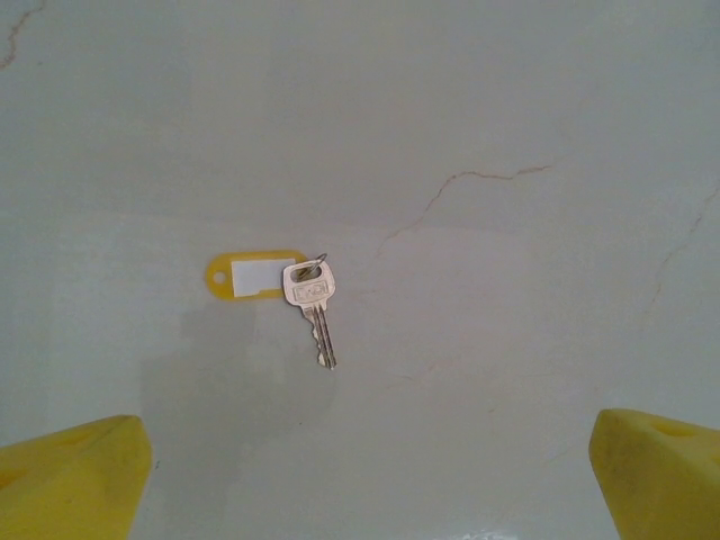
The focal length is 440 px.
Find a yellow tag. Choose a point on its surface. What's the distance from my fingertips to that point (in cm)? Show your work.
Where the fingertips would meet: pixel (367, 434), depth ≈ 9.4 cm
Yellow tag: pixel (236, 276), depth ≈ 20.4 cm
Forward = object depth - fingertip depth = 20.4 - 9.4 = 11.0 cm
Right of the fingertips ≈ -5.9 cm
Down from the fingertips ≈ -3.2 cm
Distance = sqrt(forward^2 + right^2 + down^2) = sqrt(11.0^2 + (-5.9)^2 + (-3.2)^2) = 12.9 cm
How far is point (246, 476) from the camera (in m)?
0.197
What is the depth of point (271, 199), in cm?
21.4
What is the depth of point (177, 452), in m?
0.189
